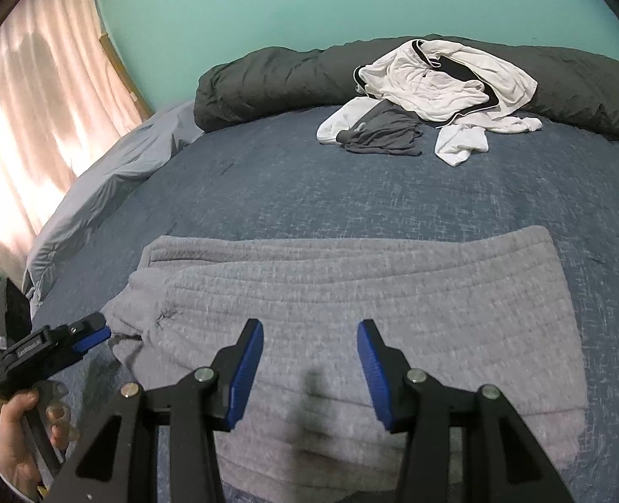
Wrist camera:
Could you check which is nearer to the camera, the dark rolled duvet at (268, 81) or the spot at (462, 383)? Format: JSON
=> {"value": "spot at (462, 383)"}
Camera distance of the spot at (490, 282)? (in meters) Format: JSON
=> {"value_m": 0.174}
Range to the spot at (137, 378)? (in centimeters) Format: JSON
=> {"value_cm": 21.2}
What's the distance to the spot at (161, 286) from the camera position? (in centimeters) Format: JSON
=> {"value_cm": 24.8}
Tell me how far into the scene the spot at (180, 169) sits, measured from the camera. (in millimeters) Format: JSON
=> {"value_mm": 716}
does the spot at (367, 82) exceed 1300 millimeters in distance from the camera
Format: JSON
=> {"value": false}
